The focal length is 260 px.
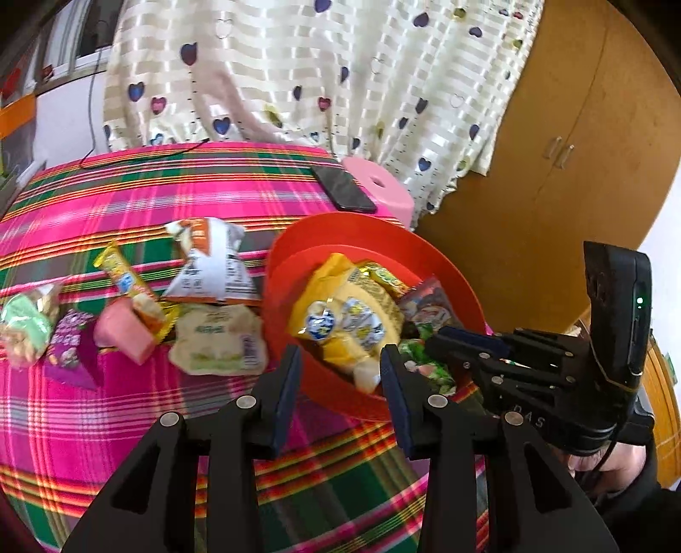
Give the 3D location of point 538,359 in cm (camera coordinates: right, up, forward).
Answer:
(14.9, -5.5, 14.8)

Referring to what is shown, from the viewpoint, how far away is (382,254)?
1.094ft

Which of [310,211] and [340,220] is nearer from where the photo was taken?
[340,220]

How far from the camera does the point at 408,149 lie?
2.648 feet

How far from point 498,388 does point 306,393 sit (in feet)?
0.43

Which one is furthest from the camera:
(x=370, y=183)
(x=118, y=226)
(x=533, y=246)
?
(x=533, y=246)

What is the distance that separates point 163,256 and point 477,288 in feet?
3.38

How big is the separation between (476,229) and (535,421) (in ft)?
3.20

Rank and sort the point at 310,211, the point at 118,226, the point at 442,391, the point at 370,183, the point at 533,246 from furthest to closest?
the point at 533,246 → the point at 370,183 → the point at 310,211 → the point at 118,226 → the point at 442,391

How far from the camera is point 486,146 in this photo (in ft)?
2.52

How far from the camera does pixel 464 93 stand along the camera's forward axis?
0.60 meters

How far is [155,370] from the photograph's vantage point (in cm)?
15.8

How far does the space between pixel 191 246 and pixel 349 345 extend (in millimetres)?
147

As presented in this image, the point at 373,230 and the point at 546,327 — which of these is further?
the point at 546,327

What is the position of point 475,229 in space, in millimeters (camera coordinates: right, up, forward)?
(536, 220, 910)

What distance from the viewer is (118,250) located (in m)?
0.19

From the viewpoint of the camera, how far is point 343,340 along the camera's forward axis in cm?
18.4

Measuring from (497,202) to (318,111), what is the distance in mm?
701

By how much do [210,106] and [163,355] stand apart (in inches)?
23.00

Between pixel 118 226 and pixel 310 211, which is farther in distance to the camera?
pixel 310 211

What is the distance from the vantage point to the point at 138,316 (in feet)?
0.53

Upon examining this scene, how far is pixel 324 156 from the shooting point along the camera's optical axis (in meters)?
0.58

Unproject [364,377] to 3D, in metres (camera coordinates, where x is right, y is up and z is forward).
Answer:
(0.018, -0.065, 0.178)
